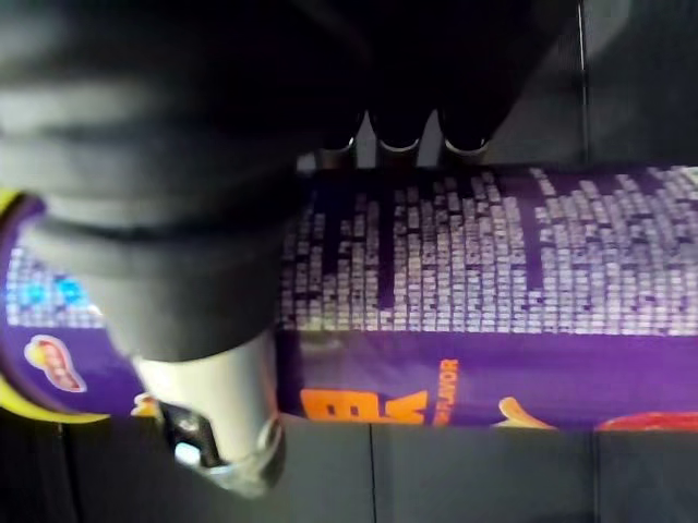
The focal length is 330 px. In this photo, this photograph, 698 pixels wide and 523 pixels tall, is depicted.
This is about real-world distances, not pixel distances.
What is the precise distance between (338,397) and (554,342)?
5.1 cm

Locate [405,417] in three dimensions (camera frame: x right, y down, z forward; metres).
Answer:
(0.017, 0.037, 0.084)

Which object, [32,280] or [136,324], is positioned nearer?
[136,324]

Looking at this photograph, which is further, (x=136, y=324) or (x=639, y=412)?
(x=639, y=412)

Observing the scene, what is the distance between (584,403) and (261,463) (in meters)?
0.077

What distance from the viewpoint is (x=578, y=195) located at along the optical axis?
80 millimetres

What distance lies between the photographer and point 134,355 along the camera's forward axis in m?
0.062

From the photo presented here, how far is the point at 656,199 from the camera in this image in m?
0.078

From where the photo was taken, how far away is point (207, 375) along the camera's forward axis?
0.206 ft

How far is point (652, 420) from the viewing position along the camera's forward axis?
0.080m

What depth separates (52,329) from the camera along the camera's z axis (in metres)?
0.081

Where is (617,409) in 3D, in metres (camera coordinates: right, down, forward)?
(0.066, 0.032, 0.078)

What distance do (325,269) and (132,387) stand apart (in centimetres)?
6.1

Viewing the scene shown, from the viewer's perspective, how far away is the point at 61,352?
0.083 m

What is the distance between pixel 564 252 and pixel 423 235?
1.23 inches

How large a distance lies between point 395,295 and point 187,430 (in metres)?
0.053

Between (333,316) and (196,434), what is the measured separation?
0.038 meters

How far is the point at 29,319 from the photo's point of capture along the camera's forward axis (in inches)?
3.19

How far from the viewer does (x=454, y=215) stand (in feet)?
0.264

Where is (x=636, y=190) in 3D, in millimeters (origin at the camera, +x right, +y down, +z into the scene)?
(72, -20, 80)
